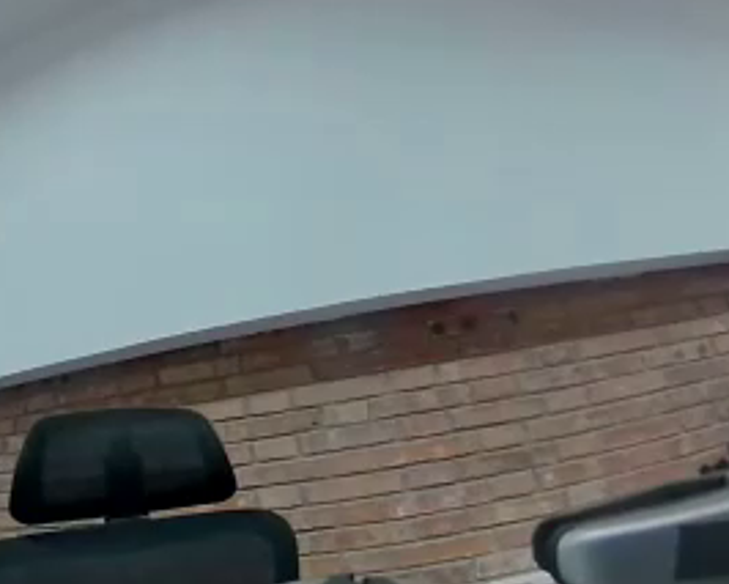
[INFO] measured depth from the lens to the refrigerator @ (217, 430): Can't see any refrigerator
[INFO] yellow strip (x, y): No yellow strip in view
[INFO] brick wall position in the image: (631, 418)
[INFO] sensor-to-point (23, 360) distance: 94 cm
